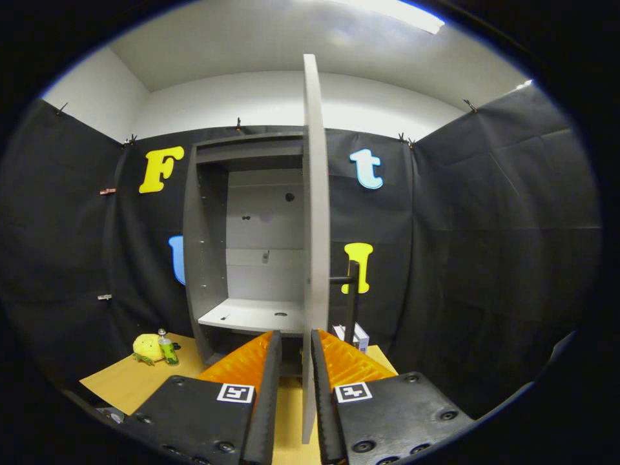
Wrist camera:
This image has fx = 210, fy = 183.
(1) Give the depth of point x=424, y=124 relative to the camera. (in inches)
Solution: 46.5 inches.
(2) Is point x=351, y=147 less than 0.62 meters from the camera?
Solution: No.
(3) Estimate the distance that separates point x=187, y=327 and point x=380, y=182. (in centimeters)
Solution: 138.8 centimeters.
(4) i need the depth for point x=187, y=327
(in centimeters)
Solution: 88.4 centimeters.
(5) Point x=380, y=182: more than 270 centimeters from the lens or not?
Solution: No.
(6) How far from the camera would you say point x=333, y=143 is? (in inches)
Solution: 43.1 inches.
